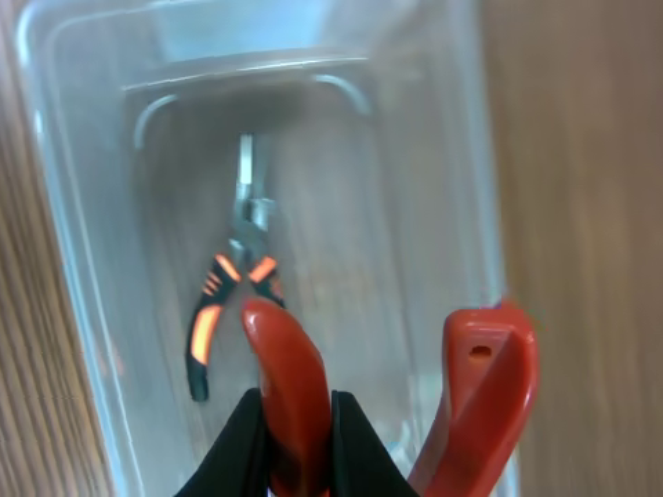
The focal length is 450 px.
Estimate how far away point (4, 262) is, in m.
0.265
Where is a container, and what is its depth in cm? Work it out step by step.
Location: (352, 71)
Edge pixels: (60, 251), (495, 210)
Span in the image = √((495 − 60)² + (251 − 210)²) = 437 px
Actual span ≈ 28.3 cm
Depth = focal length × actual span / span in the image = 450 × 28.3 / 437 = 29.1 cm
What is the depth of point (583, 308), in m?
0.326
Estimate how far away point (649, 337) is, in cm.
33.8
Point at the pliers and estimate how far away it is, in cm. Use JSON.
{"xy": [252, 207], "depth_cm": 28.3}
